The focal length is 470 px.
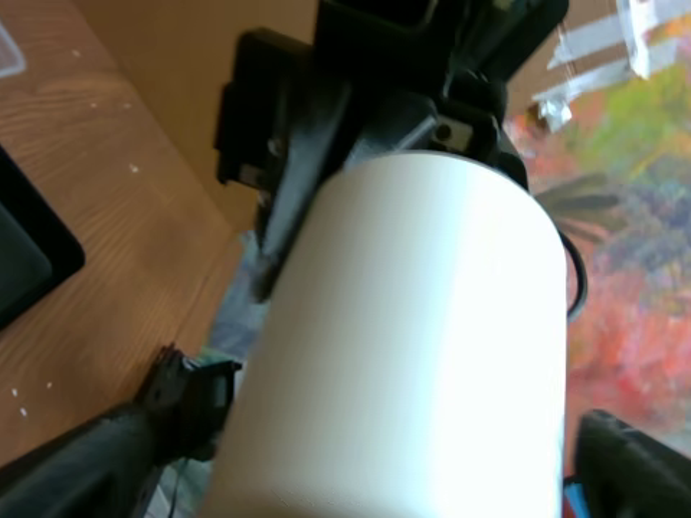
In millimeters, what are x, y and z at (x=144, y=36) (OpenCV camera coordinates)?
(-349, -387, 823)

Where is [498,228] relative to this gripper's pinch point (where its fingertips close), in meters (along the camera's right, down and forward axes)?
(0.029, -0.040, 0.000)

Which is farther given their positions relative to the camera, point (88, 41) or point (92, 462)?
point (88, 41)

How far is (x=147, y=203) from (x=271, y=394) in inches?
29.67

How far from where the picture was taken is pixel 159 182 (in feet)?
2.671

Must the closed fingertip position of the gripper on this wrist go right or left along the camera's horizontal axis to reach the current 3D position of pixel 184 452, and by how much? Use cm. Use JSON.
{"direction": "left", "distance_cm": 17.2}

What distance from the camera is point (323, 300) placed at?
0.290 feet

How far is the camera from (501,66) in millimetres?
240

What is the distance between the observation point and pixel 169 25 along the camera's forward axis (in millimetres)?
815

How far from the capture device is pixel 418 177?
10.4 centimetres

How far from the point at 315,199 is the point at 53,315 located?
519mm

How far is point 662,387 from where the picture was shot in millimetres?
1275

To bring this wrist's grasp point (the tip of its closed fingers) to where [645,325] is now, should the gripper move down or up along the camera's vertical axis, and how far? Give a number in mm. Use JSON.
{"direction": "down", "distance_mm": 142}

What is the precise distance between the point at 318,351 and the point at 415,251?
0.026 meters

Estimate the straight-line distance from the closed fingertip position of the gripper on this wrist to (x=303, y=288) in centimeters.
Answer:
3.0

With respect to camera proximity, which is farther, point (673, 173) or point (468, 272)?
point (673, 173)

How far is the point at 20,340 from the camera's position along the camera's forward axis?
48.0 cm

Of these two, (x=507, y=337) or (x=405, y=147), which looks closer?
(x=507, y=337)

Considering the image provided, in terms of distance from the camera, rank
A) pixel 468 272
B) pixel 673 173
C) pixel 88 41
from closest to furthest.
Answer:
pixel 468 272, pixel 88 41, pixel 673 173

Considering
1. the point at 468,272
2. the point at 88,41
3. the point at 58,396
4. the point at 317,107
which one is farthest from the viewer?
the point at 88,41

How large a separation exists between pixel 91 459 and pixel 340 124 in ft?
0.347

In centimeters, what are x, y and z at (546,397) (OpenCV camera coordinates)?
(3.5, 2.4, 7.9)

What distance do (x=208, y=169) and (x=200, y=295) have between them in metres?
0.285

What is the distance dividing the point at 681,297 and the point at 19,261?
53.54 inches

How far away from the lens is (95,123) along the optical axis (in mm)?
721

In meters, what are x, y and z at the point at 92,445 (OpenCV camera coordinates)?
(-0.041, 0.030, 0.077)

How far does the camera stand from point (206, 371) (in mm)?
499
